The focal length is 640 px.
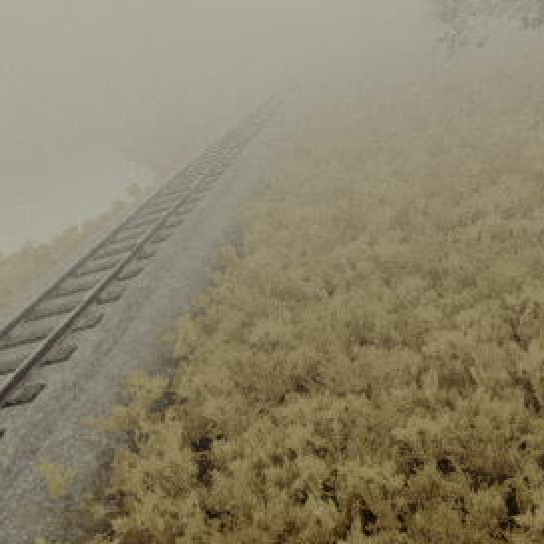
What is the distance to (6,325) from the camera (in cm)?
1153

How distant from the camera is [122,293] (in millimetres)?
12086

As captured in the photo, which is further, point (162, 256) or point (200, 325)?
point (162, 256)

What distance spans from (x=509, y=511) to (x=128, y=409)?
4.33m

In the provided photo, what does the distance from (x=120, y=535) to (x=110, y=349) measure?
438cm

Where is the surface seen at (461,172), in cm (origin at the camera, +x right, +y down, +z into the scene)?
(353, -174, 1293)

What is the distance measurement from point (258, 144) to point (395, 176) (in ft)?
39.8

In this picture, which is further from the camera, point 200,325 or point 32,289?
point 32,289

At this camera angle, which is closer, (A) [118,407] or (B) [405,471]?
(B) [405,471]

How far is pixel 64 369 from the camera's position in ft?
30.1

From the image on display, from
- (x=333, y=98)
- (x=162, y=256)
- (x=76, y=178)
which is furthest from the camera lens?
(x=76, y=178)

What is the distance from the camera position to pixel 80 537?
5.69 meters

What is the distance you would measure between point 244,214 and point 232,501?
10987 millimetres

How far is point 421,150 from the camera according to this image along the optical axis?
17.7 meters

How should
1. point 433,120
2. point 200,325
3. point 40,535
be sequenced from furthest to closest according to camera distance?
point 433,120 > point 200,325 > point 40,535

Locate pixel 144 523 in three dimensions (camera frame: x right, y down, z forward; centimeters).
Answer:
(-125, 243, 578)

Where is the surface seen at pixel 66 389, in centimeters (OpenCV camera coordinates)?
(-288, 165, 860)

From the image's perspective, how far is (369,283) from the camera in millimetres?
10296

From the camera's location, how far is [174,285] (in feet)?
39.8

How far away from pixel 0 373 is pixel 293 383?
4830 millimetres
